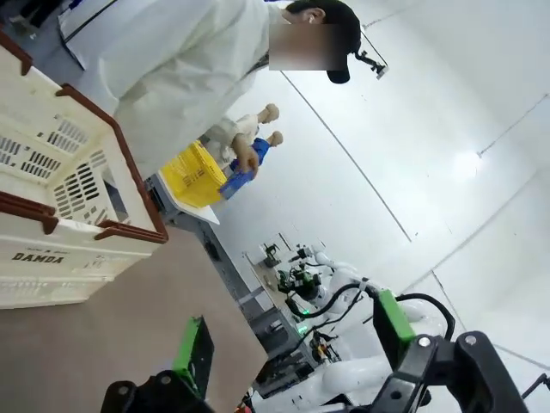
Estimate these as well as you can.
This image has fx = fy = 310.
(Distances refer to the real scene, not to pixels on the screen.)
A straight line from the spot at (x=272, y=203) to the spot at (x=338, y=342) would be 2.4 meters long.
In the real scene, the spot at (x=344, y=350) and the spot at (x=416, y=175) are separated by 2.7 meters, point to point.
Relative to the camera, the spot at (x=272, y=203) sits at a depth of 4.7 meters.
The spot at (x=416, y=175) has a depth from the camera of 4.1 meters.
